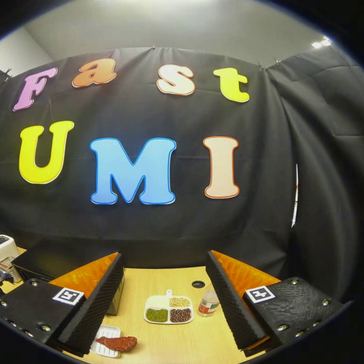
closer one? the spot at x=209, y=231 / the spot at x=214, y=304 -> the spot at x=214, y=304
closer one? the dish seen at x=168, y=310 / the spot at x=190, y=64 -> the dish seen at x=168, y=310
Camera-to-spot at x=99, y=193 range? Round it. Say it as you would aloud. -> fifty-nine centimetres
